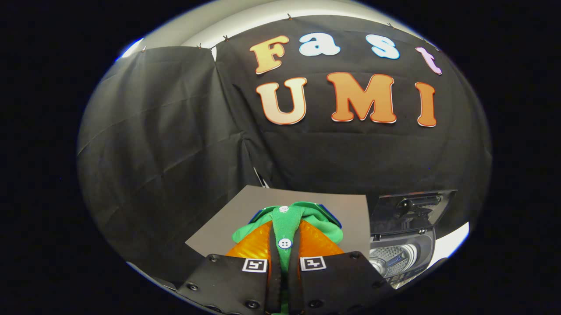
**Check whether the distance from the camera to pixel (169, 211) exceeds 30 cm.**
yep

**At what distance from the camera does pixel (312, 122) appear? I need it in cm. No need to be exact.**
83 cm

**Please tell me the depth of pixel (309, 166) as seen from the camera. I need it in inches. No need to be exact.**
39 in

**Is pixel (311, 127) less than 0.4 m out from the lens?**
nope

